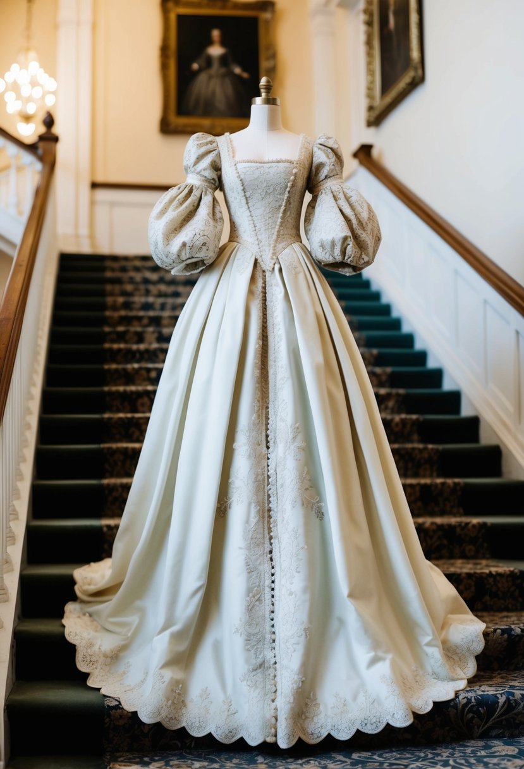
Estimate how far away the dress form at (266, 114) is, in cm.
233.8
